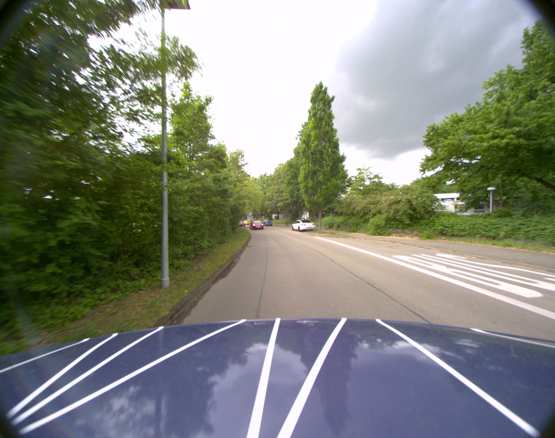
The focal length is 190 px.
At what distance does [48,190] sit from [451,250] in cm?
1186

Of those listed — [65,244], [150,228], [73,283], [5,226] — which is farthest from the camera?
[150,228]

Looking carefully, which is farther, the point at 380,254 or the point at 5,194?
the point at 380,254

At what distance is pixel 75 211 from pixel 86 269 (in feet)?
3.18

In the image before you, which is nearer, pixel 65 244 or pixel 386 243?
pixel 65 244

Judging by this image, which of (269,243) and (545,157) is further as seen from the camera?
(269,243)

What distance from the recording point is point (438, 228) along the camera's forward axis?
37.1 feet

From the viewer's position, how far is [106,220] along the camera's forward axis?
126 inches

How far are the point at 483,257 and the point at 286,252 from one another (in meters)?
7.59

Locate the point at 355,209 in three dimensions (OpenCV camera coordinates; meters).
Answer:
(7.98, -1.18, 20.16)

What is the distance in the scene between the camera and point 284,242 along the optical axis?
14423 millimetres

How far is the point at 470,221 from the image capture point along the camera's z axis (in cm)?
1063

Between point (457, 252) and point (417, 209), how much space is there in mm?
4609

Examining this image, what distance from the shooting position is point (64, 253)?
249 cm

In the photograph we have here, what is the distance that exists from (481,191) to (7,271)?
228ft

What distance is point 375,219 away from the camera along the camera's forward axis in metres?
15.1

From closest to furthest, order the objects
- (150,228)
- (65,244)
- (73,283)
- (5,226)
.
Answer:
(5,226)
(65,244)
(73,283)
(150,228)

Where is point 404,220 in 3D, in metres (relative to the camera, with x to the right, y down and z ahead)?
(8.78, -0.07, 13.63)

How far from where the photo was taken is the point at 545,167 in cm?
812

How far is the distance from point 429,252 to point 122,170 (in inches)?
427

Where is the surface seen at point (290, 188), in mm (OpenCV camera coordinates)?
(1705, -4629, 27749)

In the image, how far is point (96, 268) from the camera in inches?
138

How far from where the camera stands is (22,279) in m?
2.42
